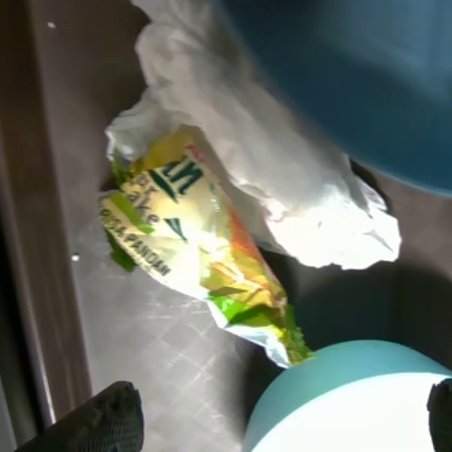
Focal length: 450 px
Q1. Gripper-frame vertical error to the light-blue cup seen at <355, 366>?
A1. down 36 mm

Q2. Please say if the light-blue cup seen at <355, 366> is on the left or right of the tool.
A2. right

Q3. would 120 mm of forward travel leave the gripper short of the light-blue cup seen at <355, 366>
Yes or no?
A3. no

